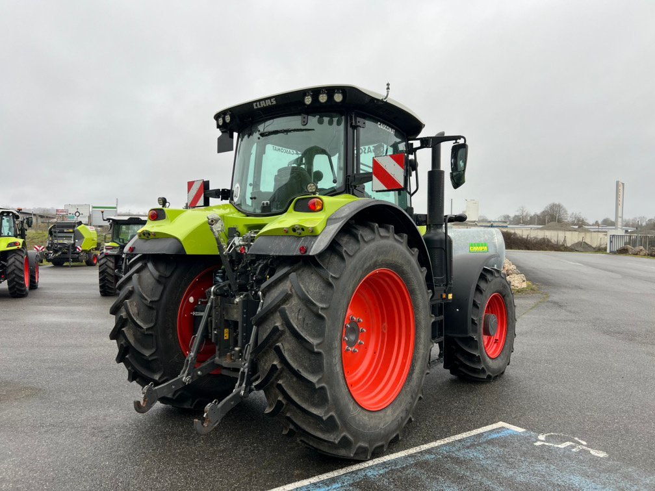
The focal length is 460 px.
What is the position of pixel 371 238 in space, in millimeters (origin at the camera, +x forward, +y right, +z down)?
(2885, 277, -43)

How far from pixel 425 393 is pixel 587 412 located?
4.37ft

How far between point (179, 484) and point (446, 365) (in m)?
2.84

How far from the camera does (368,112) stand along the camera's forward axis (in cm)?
369

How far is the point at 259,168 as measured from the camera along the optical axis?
12.5ft

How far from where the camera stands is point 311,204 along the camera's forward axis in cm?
281

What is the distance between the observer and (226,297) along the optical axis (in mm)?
3074

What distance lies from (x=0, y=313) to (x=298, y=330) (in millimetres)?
9053

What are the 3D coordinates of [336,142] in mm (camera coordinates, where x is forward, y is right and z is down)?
(3504, 67, -789)

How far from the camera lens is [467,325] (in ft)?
13.9

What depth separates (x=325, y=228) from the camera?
8.70 ft

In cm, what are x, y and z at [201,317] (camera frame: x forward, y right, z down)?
(339, -94, 53)

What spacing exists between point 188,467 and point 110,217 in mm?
14405

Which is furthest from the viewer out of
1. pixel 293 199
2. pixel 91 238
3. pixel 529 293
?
pixel 91 238

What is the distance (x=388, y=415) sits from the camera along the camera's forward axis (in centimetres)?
294

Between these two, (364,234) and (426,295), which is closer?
(364,234)

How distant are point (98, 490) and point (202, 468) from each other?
562mm

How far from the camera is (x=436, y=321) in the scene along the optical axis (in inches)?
158

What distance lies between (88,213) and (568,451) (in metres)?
40.7

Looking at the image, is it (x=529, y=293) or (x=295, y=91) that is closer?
(x=295, y=91)

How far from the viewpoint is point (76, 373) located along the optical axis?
189 inches

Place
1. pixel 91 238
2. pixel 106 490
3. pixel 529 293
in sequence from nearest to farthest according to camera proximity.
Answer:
pixel 106 490 → pixel 529 293 → pixel 91 238

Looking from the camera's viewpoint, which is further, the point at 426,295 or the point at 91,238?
the point at 91,238
